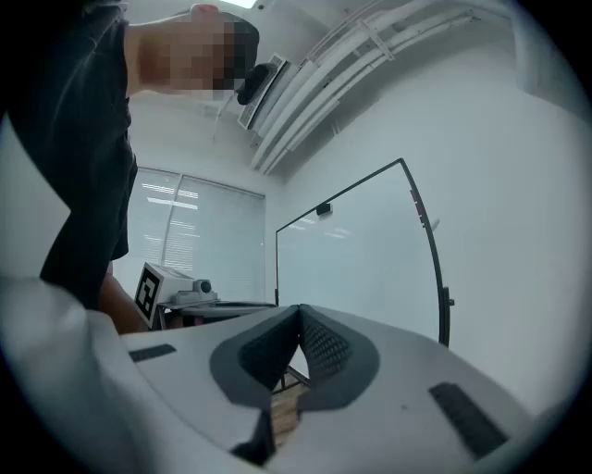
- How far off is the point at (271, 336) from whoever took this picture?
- 0.2 ft
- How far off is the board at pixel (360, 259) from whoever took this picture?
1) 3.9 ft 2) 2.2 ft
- 2) 2.2 ft
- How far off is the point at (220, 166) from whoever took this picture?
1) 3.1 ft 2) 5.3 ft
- 2) 5.3 ft
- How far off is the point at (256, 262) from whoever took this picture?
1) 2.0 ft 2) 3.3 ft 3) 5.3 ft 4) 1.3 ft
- 3) 5.3 ft
